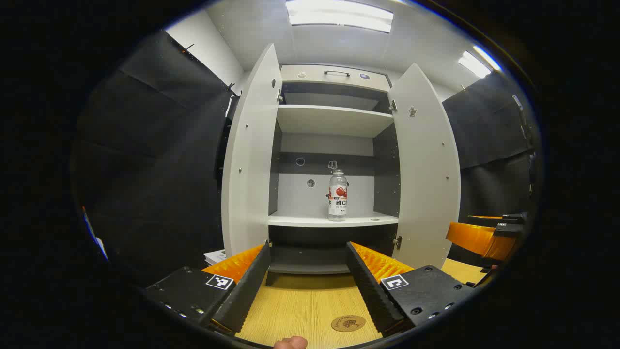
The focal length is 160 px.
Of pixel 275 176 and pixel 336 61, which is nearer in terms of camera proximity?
pixel 275 176

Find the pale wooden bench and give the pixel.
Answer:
(304,305)

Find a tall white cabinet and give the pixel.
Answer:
(334, 220)

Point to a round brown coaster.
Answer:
(348, 323)

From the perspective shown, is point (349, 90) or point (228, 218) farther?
point (349, 90)

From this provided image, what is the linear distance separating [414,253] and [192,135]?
1.162m

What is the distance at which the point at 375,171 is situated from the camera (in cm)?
72.3

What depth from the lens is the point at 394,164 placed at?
531 mm

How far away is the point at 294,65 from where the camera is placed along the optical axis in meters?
0.513

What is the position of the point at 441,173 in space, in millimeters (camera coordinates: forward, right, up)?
(274, 323, 8)

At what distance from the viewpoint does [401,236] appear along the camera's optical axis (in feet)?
1.384

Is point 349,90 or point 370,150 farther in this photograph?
point 370,150

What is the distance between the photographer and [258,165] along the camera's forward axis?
347 millimetres

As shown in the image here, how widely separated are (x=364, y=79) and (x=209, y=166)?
3.260 ft

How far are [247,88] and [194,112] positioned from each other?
73.7 centimetres

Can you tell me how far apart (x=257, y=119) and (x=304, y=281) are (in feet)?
2.217

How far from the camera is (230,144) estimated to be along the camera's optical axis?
0.216 metres

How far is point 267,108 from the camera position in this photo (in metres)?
0.381

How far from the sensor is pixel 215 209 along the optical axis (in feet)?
2.771

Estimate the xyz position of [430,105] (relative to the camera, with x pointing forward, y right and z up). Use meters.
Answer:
(0.280, 0.329, 0.218)
